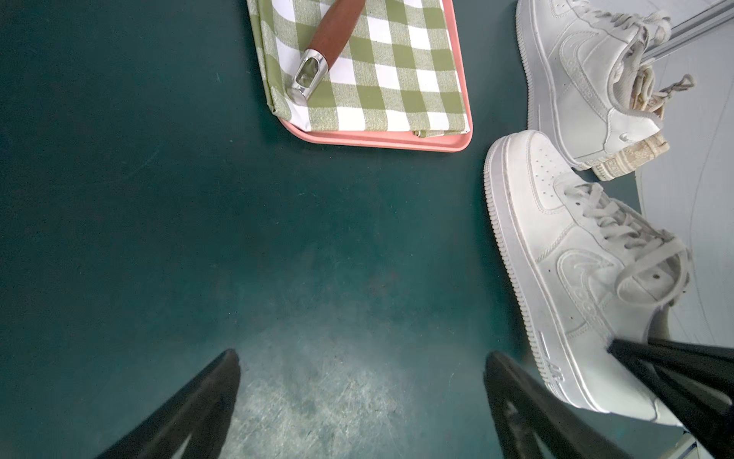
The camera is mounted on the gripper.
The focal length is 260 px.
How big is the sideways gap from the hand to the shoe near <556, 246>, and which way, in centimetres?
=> Looks like 19.2 centimetres to the right.
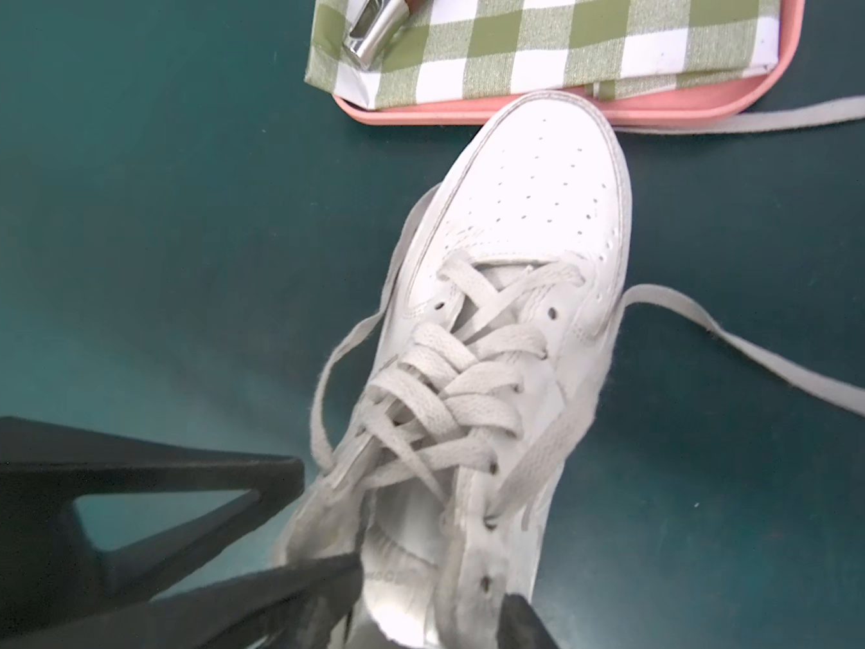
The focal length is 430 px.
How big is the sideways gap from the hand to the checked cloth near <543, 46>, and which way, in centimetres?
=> Looks like 6.9 centimetres to the right.
